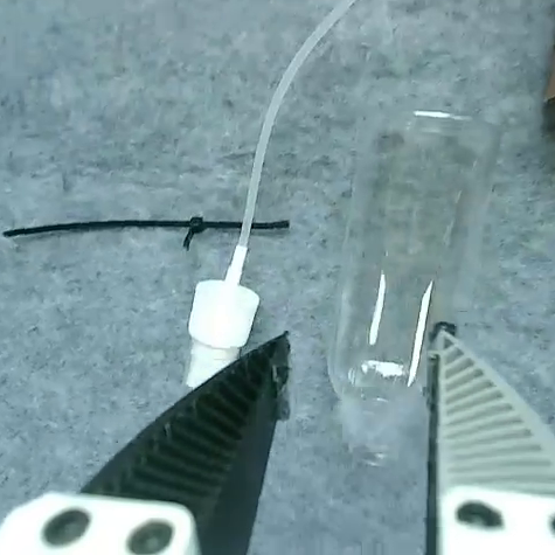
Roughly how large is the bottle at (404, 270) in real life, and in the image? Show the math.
True size ≈ 13.1 cm
Edges: (367, 461), (436, 112)
Size in pixels = √((436 - 367)² + (461 - 112)²) = 356 px
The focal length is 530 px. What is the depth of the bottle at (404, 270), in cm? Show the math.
Distance = focal length · true size / size in pixels = 530 · 13.1 / 356 = 19.5 cm
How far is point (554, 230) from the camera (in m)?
0.181
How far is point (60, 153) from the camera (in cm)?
20.0
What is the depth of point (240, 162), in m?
0.192
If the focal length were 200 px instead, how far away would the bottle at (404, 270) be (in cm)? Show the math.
Distance = focal length · true size / size in pixels = 200 · 13.1 / 356 = 7.4 cm
